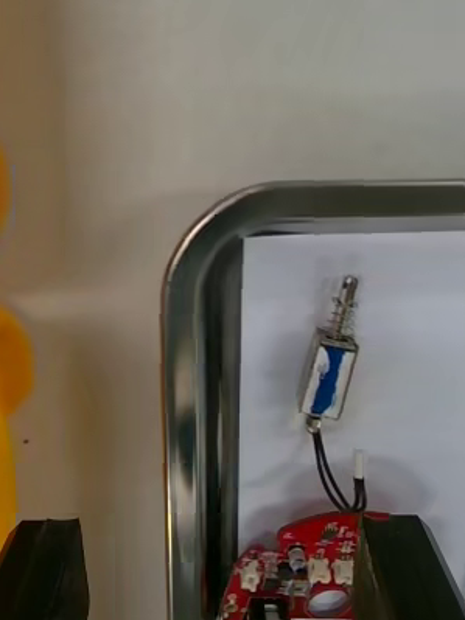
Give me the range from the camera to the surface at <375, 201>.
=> 0.190 m
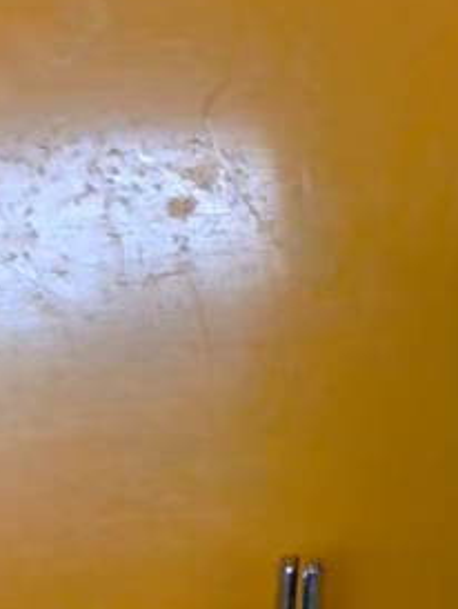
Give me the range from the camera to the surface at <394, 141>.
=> 0.104 m
